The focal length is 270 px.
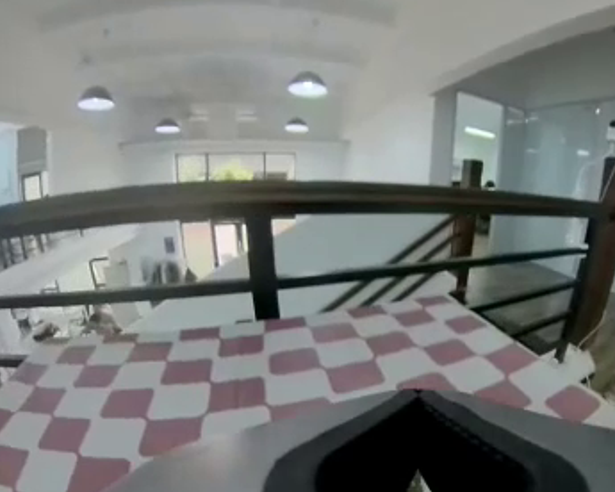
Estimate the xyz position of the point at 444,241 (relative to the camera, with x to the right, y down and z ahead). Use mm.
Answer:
(1234, -51, 2239)

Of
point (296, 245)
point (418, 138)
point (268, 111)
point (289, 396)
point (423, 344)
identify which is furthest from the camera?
point (268, 111)

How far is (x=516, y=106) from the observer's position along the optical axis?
9.395ft

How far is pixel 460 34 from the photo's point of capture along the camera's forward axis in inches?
74.68

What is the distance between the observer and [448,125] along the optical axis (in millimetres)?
2972

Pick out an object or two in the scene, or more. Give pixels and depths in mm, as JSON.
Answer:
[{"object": "dark railing", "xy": [268, 202], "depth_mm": 602}]

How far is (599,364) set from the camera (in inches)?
36.10

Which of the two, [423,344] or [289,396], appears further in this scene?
[423,344]

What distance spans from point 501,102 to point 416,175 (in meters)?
1.692

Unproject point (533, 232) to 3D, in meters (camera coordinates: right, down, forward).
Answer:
(3.097, -0.233, 2.859)

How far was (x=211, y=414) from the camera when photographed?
34.7 centimetres

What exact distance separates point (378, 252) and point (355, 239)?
224 millimetres

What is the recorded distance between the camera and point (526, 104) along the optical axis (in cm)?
268.5

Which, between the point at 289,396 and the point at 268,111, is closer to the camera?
the point at 289,396

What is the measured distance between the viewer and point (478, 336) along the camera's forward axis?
431mm

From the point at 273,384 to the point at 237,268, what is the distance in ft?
5.495

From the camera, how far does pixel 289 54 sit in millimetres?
4475

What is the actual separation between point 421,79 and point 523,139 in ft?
6.600
